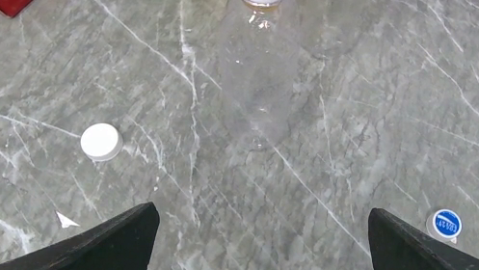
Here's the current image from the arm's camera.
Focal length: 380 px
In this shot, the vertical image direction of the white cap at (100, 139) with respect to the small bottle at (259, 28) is down.
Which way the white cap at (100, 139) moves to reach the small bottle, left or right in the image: right.
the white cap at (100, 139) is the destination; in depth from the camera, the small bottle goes farther
